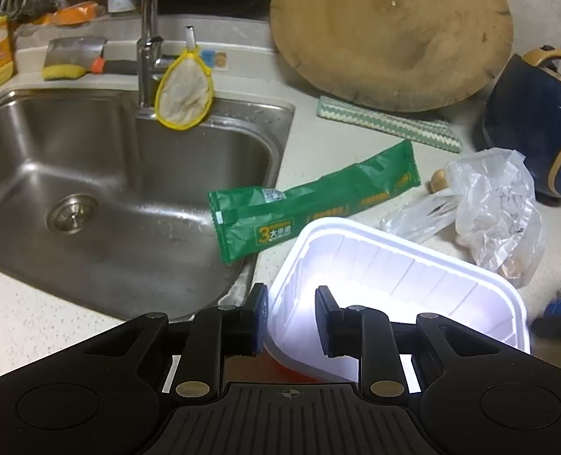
what is distance of the round wooden chopping board at (390, 11) to the camera
I need it in inches. Digits only.
15.9
Do you think the steel sink at (103, 170) or the dark blue appliance at (553, 130) is closer to the camera?
dark blue appliance
Tell me: pixel (79, 162) or the green wrapper at (310, 201), which is nearer the camera?
green wrapper at (310, 201)
Find the distance between the dark blue appliance at (553, 130) and the green wrapper at (310, 201). I need it in inches. Digits only.
13.8
What distance separates pixel (393, 341) from the camera, in inches? Digits only.
3.2
